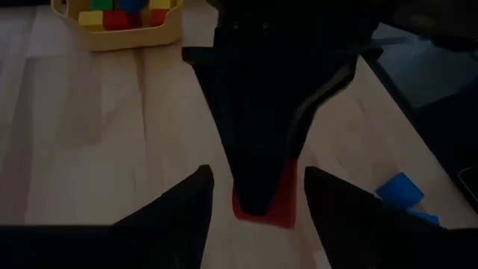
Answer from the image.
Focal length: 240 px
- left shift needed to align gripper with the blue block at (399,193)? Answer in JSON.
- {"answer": false}
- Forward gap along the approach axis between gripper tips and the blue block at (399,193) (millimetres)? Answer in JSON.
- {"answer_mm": 113}
